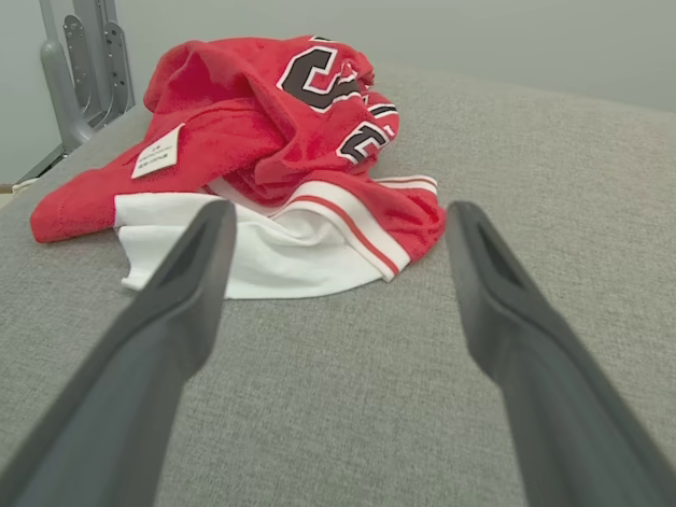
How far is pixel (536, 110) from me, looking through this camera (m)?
0.428
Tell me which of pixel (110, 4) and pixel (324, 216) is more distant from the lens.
pixel (110, 4)
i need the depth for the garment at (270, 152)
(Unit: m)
0.265
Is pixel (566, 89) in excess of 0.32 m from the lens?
Yes
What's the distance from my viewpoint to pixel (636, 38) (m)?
0.699
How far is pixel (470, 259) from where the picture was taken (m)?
0.088
